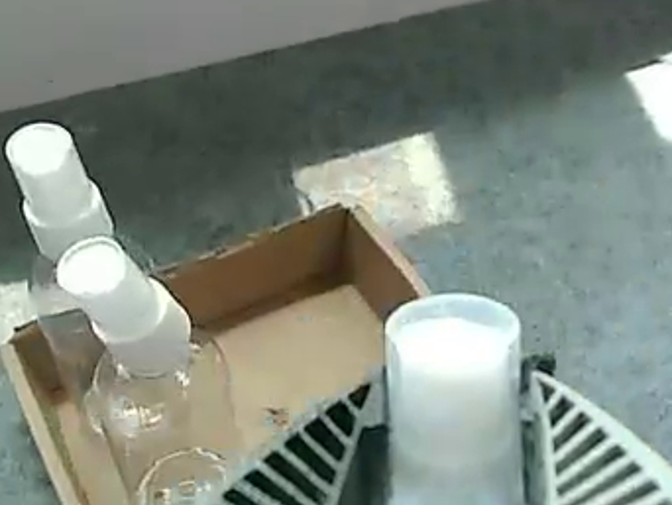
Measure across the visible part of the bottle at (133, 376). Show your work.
Physical size ~ 4.1 cm
Endpoints: (85, 400), (209, 340)
Size in the image = sqrt((209 - 85)**2 + (400 - 340)**2) = 138 px
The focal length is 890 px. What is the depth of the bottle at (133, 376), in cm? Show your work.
Distance = focal length * physical size / size in the image = 890 * 4.1 / 138 = 26.4 cm
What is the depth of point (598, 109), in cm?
51.0
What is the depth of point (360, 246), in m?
0.39
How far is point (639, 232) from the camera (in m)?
0.45
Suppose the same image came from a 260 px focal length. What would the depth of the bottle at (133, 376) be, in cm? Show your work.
Distance = focal length * physical size / size in the image = 260 * 4.1 / 138 = 7.7 cm
